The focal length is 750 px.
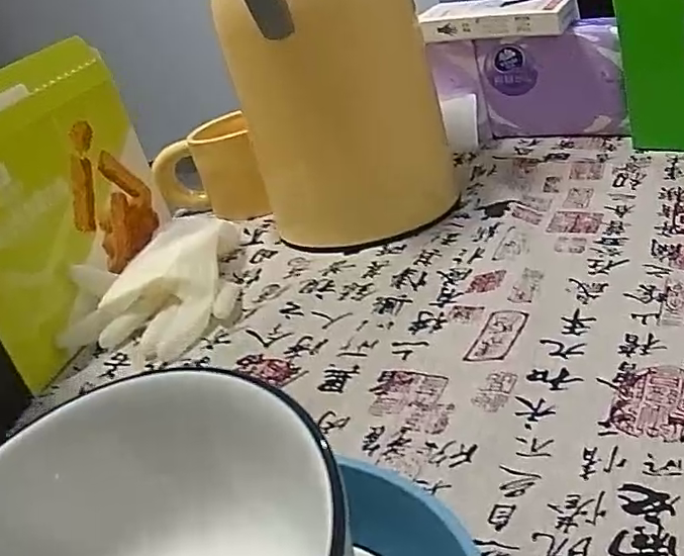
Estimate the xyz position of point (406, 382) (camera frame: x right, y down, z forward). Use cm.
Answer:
(3.3, 5.3, 37.9)

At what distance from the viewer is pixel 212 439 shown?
0.526 ft

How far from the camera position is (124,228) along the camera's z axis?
56.6 cm

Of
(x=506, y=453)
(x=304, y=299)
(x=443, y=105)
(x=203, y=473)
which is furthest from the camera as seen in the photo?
(x=443, y=105)

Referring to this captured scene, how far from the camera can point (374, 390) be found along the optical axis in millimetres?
379

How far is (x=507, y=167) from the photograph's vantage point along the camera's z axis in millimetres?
602

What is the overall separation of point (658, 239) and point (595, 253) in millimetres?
45

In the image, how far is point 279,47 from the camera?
1.566 feet

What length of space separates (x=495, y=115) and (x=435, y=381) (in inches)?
14.89

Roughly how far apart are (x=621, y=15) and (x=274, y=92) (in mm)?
292

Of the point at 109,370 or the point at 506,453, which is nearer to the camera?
the point at 506,453

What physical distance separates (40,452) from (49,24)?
392.8 centimetres

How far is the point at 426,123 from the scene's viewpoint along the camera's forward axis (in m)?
0.532

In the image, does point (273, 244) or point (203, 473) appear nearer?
point (203, 473)

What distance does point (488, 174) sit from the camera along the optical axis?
599mm

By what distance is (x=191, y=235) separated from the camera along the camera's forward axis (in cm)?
55.8

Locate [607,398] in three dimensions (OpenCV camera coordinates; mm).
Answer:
(123, 52, 331)

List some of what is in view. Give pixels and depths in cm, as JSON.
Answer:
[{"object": "blue bowl", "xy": [430, 534], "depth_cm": 19.1}]
